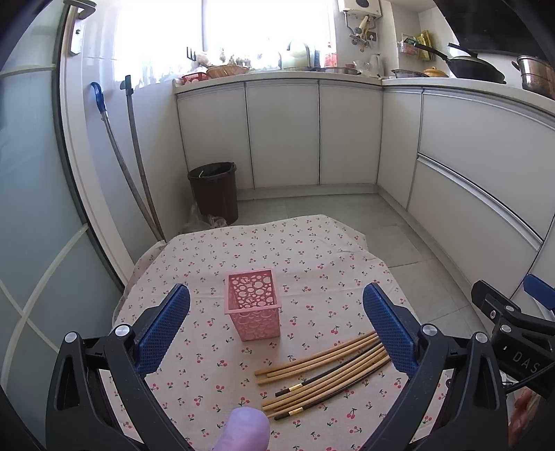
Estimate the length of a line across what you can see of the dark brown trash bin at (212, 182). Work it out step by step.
Real size ≈ 22.0 cm
Edges: (193, 194), (236, 193)
Size in the image = sqrt((236 - 193)^2 + (194 - 193)^2) = 43 px
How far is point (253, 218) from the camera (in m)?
1.18
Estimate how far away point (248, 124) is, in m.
1.08
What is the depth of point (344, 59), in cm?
126.2
